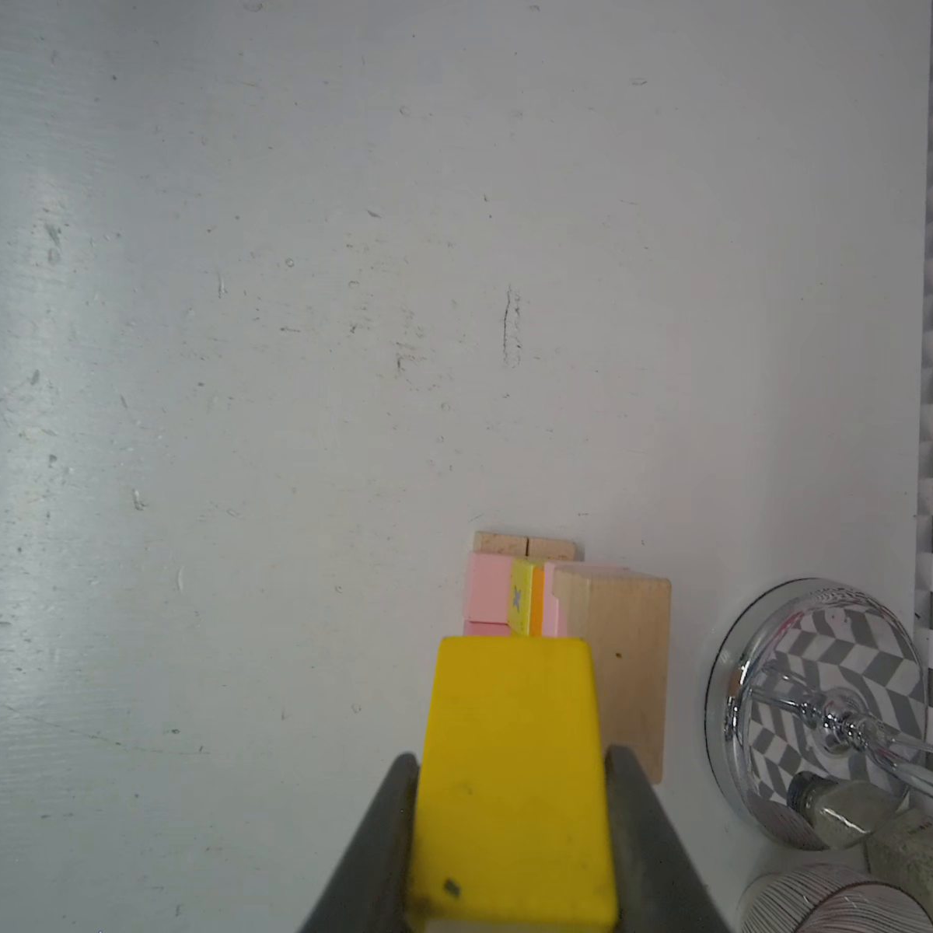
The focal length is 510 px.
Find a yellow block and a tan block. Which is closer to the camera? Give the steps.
Yellow block: at (512, 860), depth ≈ 7.6 cm
Tan block: at (616, 604), depth ≈ 16.2 cm
Depths: 7.6 < 16.2
Closer: yellow block
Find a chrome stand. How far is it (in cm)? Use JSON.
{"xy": [818, 704], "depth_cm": 30.0}
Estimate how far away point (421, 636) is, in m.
0.264
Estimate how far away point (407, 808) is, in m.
0.083
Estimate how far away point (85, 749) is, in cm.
22.5
